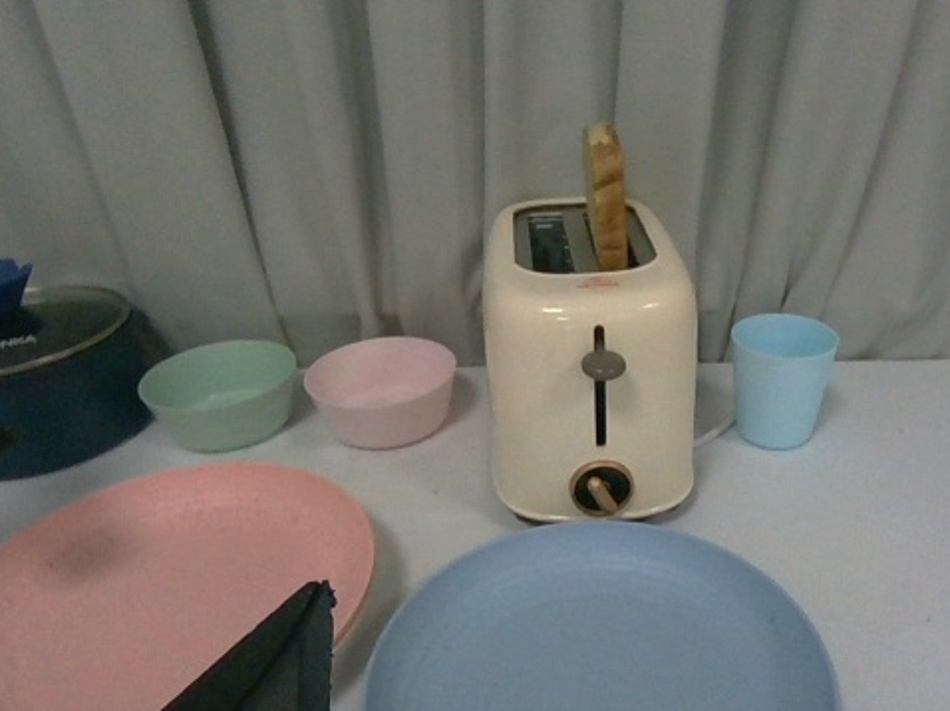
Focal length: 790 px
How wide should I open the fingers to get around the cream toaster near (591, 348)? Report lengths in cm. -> 12.5
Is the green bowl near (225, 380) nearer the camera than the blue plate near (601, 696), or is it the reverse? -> blue plate
